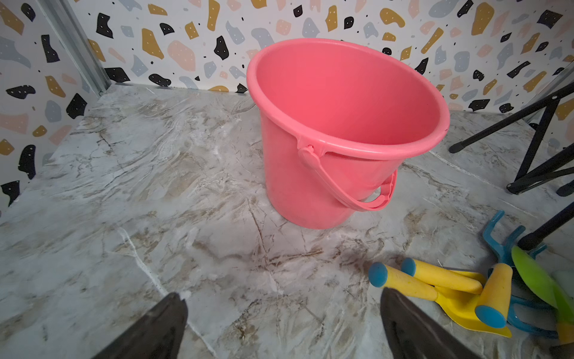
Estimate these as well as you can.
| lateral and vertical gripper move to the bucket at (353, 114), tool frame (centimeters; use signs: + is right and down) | 11.0, -4.1 |
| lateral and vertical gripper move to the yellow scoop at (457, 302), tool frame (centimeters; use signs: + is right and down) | 22.7, 15.5 |
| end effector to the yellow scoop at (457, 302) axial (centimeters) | 10.7 |
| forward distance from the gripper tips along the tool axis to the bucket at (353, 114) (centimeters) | 26.7 |
